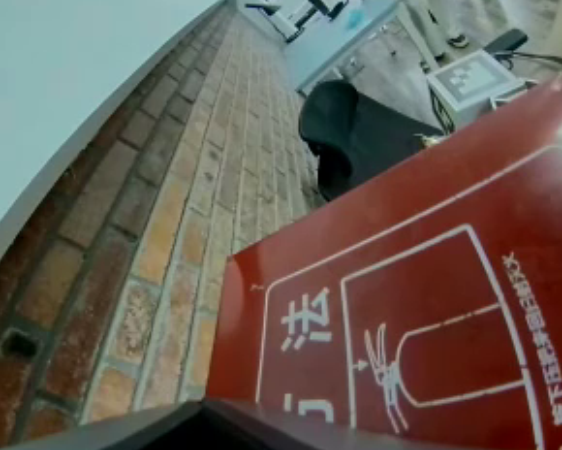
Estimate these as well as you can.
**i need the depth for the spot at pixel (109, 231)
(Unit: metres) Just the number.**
0.362

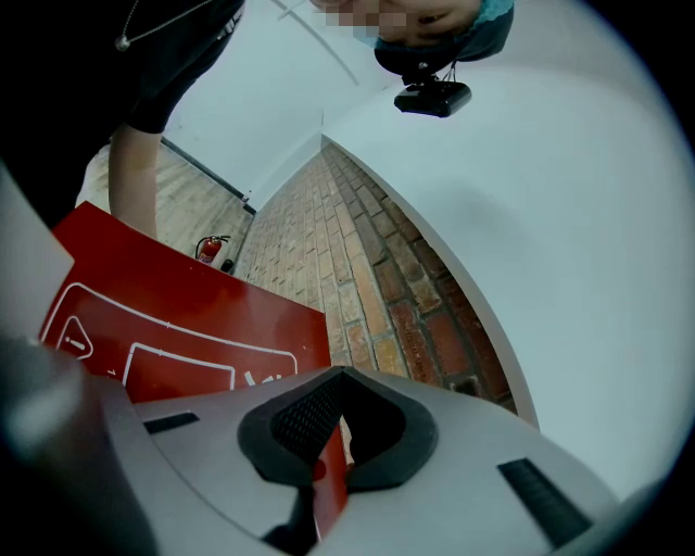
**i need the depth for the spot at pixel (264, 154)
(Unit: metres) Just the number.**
1.621

